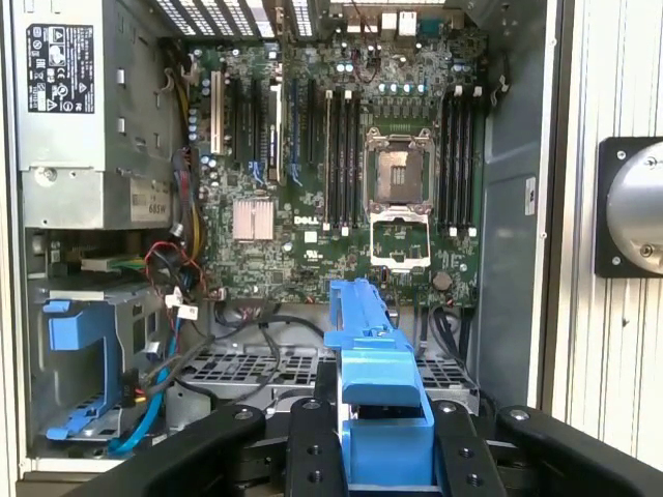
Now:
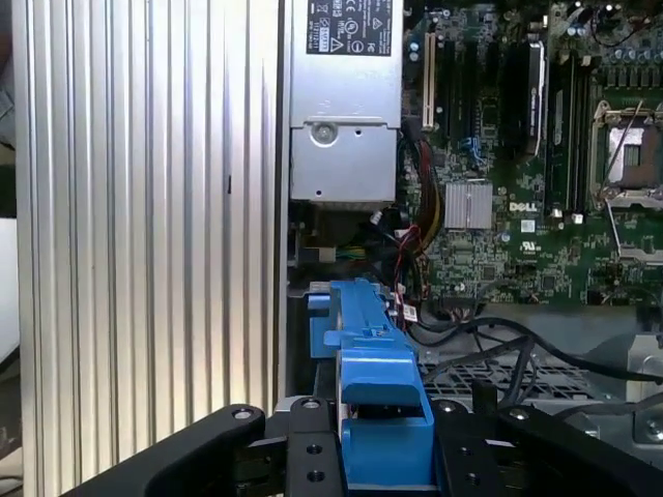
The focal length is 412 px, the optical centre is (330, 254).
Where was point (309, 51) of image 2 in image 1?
[30, 110]
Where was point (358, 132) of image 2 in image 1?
[73, 174]
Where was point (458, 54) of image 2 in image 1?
[247, 88]
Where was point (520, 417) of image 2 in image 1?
on the gripper
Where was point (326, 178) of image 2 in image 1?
[51, 210]
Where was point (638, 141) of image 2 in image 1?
[403, 163]
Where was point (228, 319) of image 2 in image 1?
hidden
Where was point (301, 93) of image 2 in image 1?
[25, 143]
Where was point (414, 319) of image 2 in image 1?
[194, 317]
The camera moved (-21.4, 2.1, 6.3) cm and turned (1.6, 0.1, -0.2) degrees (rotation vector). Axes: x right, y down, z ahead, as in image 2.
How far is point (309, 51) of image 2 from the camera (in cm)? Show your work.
Same point in image 1: (30, 110)
Lens distortion: small
Without the rotation = (30, 110) rotated by (-1.6, -0.1, 0.2) degrees = (32, 122)
Shift in x = 32 - 309 = -277 px
Pixels from centre = 32 - 330 = -298 px
Depth = (focal length * move right - pixels from centre * move ahead) / shift = (412 * (-21.4) - (-298) * 6.3) / (-277) = (-8816.8 - (-1877.4)) / (-277) = -6939.4 / (-277) = 25.1 cm
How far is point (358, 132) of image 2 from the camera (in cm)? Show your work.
Same point in image 1: (73, 174)
Lens distortion: small
Without the rotation = (73, 174) rotated by (-1.6, -0.1, 0.2) degrees = (74, 185)
Shift in x = 74 - 358 = -284 px
Pixels from centre = 74 - 330 = -256 px
Depth = (focal length * move right - pixels from centre * move ahead) / shift = (412 * (-21.4) - (-256) * 6.3) / (-284) = (-8816.8 - (-1612.8)) / (-284) = -7204 / (-284) = 25.4 cm
